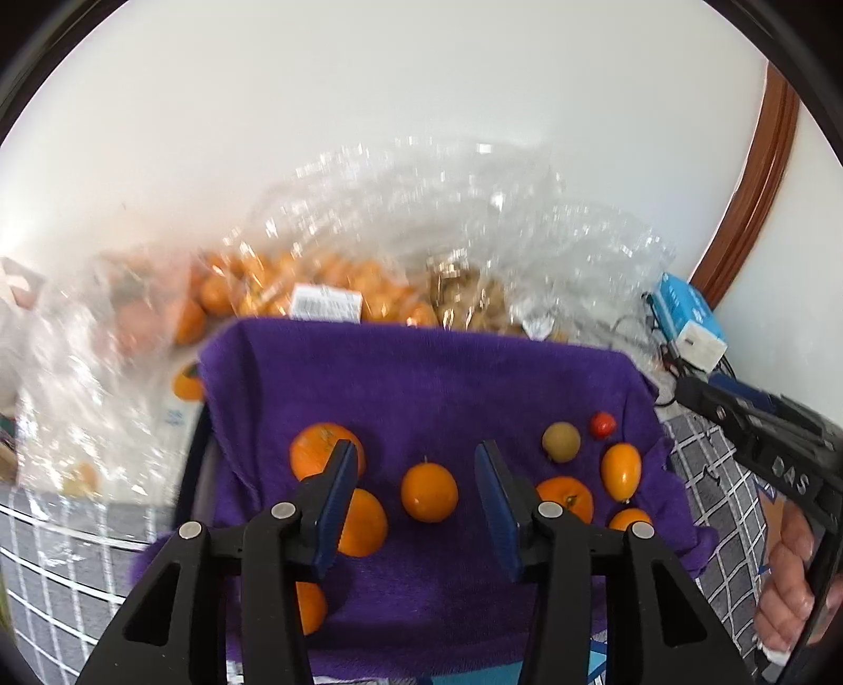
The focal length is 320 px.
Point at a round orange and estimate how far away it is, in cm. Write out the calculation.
Location: (428, 491)
Opposite edges: (400, 492), (458, 492)
Size in pixels = 458 - 400 = 58 px
True size: about 3.1 cm
Distance from the camera = focal length * true size / size in pixels = 320 * 3.1 / 58 = 17.1 cm
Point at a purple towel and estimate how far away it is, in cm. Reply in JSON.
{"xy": [422, 380], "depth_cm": 23.2}
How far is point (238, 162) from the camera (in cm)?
22.4
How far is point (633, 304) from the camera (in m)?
0.331
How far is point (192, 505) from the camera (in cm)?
13.0
